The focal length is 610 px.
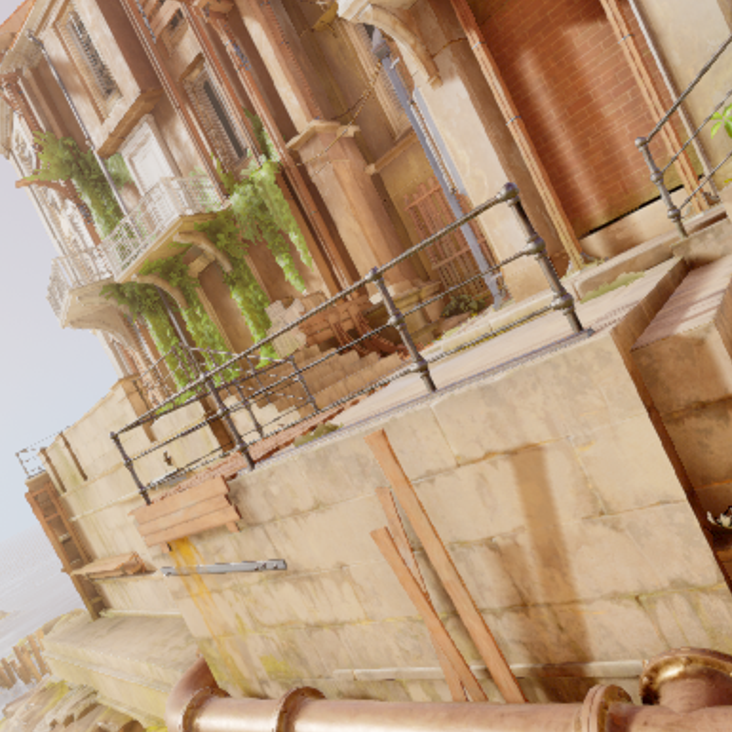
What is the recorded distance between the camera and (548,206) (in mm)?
8797

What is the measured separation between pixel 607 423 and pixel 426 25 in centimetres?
746

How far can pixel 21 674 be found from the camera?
24.6 m

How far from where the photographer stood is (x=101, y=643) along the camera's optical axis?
15185 millimetres

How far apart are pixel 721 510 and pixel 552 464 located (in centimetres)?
93

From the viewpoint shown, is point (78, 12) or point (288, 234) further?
point (78, 12)

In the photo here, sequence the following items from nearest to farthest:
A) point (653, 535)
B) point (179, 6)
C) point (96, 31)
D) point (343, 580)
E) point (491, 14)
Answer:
point (653, 535), point (343, 580), point (491, 14), point (179, 6), point (96, 31)

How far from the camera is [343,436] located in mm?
4719

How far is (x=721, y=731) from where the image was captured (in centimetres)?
322

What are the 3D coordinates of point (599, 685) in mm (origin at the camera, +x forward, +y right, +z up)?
(3802, 1441, -2008)

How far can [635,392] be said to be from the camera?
356 cm

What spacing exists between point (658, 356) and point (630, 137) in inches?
231

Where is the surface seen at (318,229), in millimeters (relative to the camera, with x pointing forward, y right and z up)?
(15654, -1286, 3352)

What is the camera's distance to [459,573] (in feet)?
14.7

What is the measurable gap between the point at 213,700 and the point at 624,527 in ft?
15.2

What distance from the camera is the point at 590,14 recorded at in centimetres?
841

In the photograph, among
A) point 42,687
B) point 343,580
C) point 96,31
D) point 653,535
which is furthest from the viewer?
point 42,687

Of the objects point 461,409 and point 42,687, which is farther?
point 42,687

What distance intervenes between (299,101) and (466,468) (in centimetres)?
1307

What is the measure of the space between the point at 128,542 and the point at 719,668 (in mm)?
15200

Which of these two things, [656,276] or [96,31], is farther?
[96,31]

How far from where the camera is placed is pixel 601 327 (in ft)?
12.7

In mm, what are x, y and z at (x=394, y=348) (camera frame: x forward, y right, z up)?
(13683, 551, 310)
